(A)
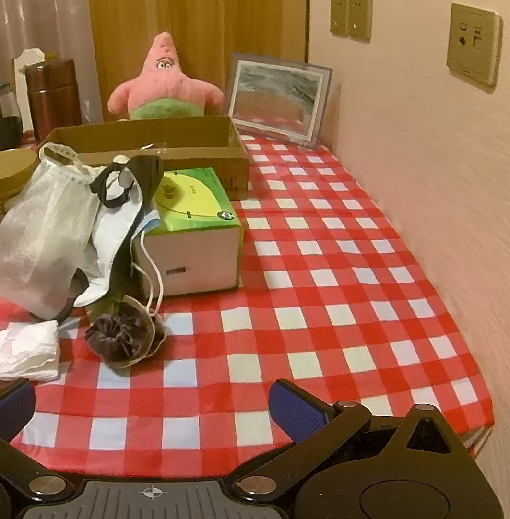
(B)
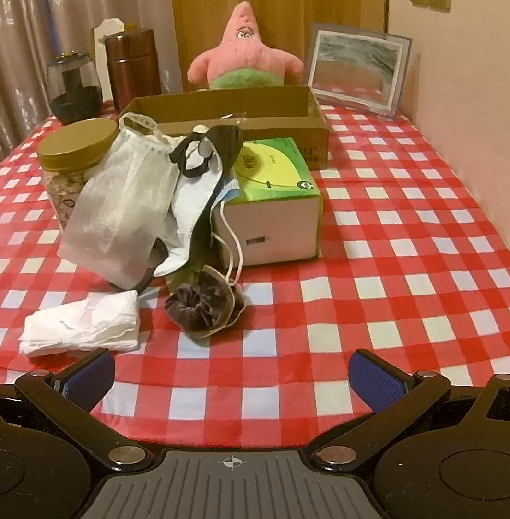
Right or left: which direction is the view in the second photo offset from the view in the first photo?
left
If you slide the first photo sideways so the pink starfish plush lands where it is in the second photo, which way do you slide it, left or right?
right
